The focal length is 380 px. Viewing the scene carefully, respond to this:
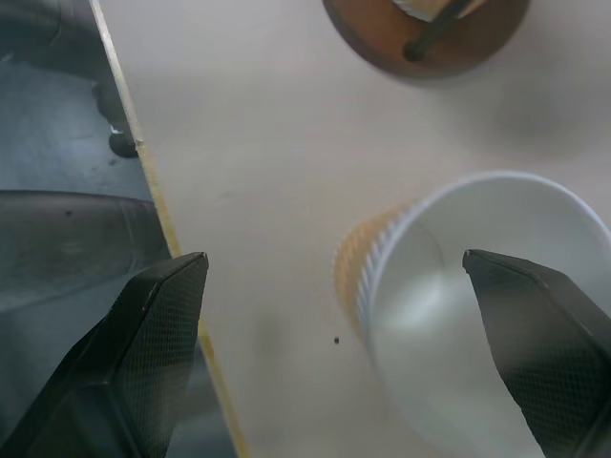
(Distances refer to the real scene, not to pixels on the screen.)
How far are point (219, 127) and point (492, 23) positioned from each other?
0.140 metres

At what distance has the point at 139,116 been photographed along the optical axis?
0.161 m

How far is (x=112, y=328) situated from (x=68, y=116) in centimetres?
96.8

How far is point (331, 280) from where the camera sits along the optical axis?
0.176m

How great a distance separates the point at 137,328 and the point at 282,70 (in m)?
0.142

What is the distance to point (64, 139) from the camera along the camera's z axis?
33.39 inches

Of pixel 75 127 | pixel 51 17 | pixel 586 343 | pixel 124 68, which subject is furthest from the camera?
pixel 75 127

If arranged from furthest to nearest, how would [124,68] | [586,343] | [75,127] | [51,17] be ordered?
[75,127]
[51,17]
[124,68]
[586,343]

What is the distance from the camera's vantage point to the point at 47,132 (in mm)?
842

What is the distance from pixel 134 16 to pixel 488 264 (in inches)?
6.63

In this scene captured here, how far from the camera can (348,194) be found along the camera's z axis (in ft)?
0.581

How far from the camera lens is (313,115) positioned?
0.174 metres

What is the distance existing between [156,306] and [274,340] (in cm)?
10.9

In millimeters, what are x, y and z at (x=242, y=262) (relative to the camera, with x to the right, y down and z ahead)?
(-26, 15, 169)

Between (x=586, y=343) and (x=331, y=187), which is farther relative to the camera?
(x=331, y=187)

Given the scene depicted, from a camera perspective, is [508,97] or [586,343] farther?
[508,97]

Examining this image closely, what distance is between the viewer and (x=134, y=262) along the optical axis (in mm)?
352

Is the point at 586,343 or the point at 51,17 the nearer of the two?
the point at 586,343

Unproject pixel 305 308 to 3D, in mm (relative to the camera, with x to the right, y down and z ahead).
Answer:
(2, 37, 173)

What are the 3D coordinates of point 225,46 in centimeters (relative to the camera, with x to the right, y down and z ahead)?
(-3.3, -8.1, 16.7)

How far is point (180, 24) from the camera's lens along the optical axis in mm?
163

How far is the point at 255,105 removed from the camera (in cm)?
16.9

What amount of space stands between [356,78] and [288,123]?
0.129ft
